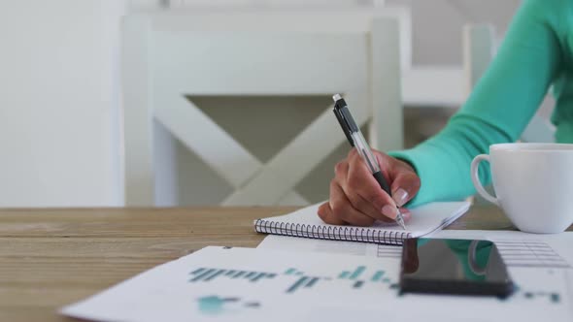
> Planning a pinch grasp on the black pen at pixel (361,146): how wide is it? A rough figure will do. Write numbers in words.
one centimetre
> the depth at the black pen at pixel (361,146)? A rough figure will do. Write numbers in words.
eighty-six centimetres
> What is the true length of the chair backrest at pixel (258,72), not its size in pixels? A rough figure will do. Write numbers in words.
forty-one centimetres
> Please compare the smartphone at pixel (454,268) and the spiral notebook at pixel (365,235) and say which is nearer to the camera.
the smartphone
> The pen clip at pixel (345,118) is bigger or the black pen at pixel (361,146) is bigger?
the black pen
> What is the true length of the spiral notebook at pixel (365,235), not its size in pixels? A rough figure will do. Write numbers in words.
twenty centimetres
